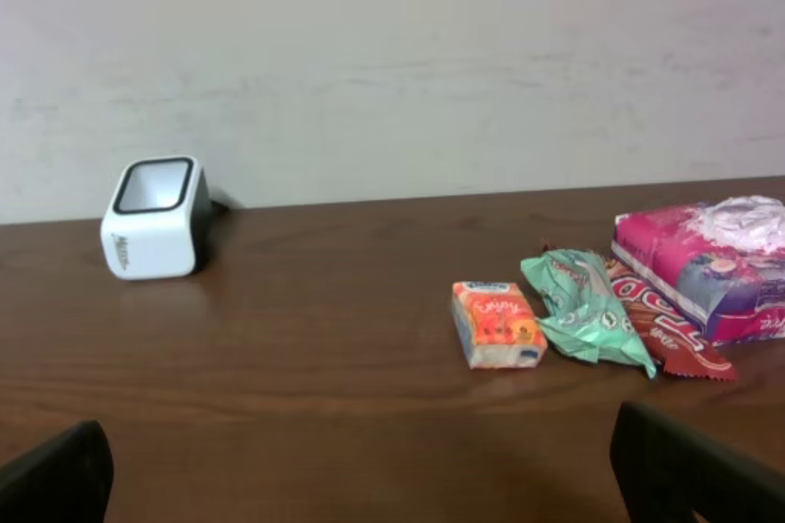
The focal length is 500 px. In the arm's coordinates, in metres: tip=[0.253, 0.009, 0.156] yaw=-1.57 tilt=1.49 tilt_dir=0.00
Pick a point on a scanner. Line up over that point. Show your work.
Scanner: pixel (151, 219)
Going straight down, the gripper lands: below the picture
Error right in the picture ≈ -0.195 m
Error up in the picture ≈ 0.365 m
Picture right, in the arm's axes = (cos(yaw), sin(yaw)) = (cos(-1.57), sin(-1.57)) = (0.001, -1.000)
Picture up, in the arm's axes = (-sin(yaw), cos(yaw)) = (1.000, 0.001)
Move = error right * picture right + error up * picture up = -0.195 * (0.001, -1.000) + 0.365 * (1.000, 0.001) = (0.365, 0.195) m
Target = tip + move = (0.253, 0.009) + (0.365, 0.195) = (0.618, 0.204) m
Length of the move = sqrt(0.365^2 + 0.195^2) = 0.414 m
Lined up before the move (within 0.02 m)? 0.414 >= 0.02, so no
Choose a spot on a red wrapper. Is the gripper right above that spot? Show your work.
Red wrapper: pixel (675, 346)
Going straight down, the gripper lands: below the picture
Error right in the picture ≈ 0.202 m
Error up in the picture ≈ 0.195 m
Picture right, in the arm's axes = (cos(yaw), sin(yaw)) = (cos(-1.57), sin(-1.57)) = (0.001, -1.000)
Picture up, in the arm's axes = (-sin(yaw), cos(yaw)) = (1.000, 0.001)
Move = error right * picture right + error up * picture up = 0.202 * (0.001, -1.000) + 0.195 * (1.000, 0.001) = (0.195, -0.202) m
Target = tip + move = (0.253, 0.009) + (0.195, -0.202) = (0.448, -0.193) m
Length of the move = sqrt(0.195^2 + (-0.202)^2) = 0.281 m
Lined up (within 0.02 m)? 0.281 >= 0.02, so no
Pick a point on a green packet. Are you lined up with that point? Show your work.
Green packet: pixel (584, 308)
Going straight down, the gripper lands: below the picture
Error right in the picture ≈ 0.153 m
Error up in the picture ≈ 0.226 m
Picture right, in the arm's axes = (cos(yaw), sin(yaw)) = (cos(-1.57), sin(-1.57)) = (0.001, -1.000)
Picture up, in the arm's axes = (-sin(yaw), cos(yaw)) = (1.000, 0.001)
Move = error right * picture right + error up * picture up = 0.153 * (0.001, -1.000) + 0.226 * (1.000, 0.001) = (0.226, -0.153) m
Target = tip + move = (0.253, 0.009) + (0.226, -0.153) = (0.479, -0.144) m
Length of the move = sqrt(0.226^2 + (-0.153)^2) = 0.273 m
Lined up (within 0.02 m)? 0.273 >= 0.02, so no
